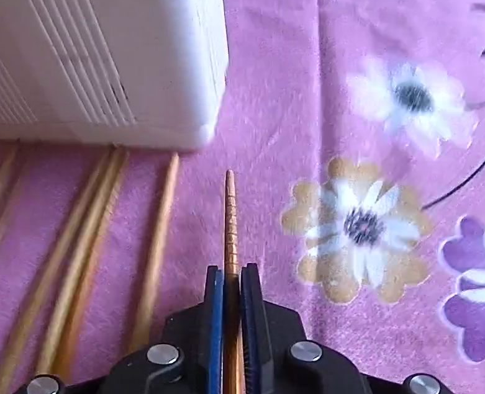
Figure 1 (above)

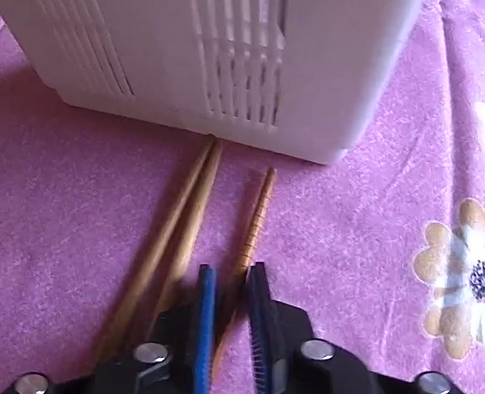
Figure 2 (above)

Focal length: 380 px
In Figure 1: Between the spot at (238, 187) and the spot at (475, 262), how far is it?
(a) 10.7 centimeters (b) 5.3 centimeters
(a) 10.7 centimeters

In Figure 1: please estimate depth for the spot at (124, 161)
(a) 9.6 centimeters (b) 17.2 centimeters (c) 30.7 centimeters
(b) 17.2 centimeters

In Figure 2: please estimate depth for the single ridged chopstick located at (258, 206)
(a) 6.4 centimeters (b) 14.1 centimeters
(b) 14.1 centimeters

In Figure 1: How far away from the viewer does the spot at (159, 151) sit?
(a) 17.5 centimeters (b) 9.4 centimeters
(a) 17.5 centimeters

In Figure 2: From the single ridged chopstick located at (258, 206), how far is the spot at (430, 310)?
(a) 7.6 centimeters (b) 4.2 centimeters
(a) 7.6 centimeters

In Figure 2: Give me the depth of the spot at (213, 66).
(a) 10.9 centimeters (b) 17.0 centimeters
(a) 10.9 centimeters

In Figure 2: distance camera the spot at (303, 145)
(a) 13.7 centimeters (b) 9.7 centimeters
(a) 13.7 centimeters

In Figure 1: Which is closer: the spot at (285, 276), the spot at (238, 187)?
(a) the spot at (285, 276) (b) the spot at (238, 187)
(a) the spot at (285, 276)

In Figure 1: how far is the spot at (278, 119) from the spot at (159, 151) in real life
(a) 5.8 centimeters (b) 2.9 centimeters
(a) 5.8 centimeters

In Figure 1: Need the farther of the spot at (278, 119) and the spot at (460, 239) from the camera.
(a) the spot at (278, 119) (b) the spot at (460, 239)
(a) the spot at (278, 119)

